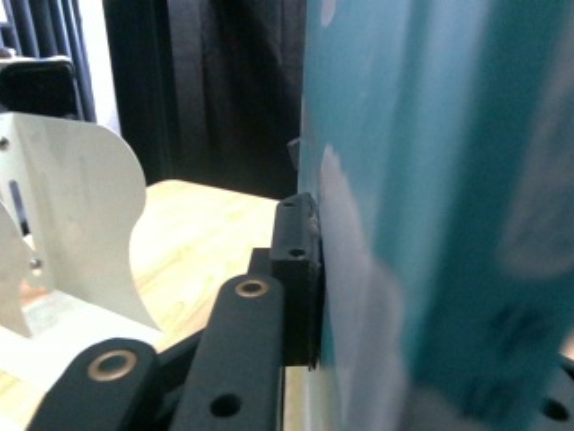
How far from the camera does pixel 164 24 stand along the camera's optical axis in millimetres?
1416

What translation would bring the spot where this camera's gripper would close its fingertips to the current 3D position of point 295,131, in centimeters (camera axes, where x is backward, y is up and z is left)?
(-128.2, 30.6, -1.7)

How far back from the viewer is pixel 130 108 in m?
1.466

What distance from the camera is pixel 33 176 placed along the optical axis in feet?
1.105

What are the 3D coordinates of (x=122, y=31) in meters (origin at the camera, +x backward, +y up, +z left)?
(-1.371, 0.643, 0.573)

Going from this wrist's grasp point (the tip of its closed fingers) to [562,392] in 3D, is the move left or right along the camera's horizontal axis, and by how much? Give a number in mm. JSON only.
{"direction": "right", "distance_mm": 27}

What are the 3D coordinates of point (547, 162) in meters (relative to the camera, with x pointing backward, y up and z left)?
(-0.035, 0.005, -0.024)

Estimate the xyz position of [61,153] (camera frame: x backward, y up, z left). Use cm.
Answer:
(-30.9, 4.9, 17.6)

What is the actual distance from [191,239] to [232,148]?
1.122 metres

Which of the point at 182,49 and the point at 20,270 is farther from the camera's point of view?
the point at 182,49

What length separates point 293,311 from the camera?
0.094m

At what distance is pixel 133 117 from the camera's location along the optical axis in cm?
148.0

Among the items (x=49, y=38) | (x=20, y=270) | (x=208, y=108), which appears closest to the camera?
(x=20, y=270)

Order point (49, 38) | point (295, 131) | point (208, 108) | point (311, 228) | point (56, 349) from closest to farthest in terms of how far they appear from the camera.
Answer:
point (311, 228)
point (56, 349)
point (295, 131)
point (208, 108)
point (49, 38)

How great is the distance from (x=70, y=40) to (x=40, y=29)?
197mm

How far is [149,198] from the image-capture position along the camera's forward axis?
1.986 feet

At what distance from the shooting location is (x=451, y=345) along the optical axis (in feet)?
0.139

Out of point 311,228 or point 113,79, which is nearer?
point 311,228

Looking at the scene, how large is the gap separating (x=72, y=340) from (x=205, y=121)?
4.485 ft

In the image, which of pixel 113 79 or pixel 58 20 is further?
pixel 58 20

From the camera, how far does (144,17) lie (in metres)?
1.365

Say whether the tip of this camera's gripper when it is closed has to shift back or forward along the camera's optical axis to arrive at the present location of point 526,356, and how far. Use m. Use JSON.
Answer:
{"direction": "back", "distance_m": 0.070}

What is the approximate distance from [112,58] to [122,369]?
157.6cm

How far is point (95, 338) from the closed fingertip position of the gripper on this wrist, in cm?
29.0

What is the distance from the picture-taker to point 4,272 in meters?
0.275

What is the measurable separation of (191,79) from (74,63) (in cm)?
113.6

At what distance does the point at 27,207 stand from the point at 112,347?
0.340 m
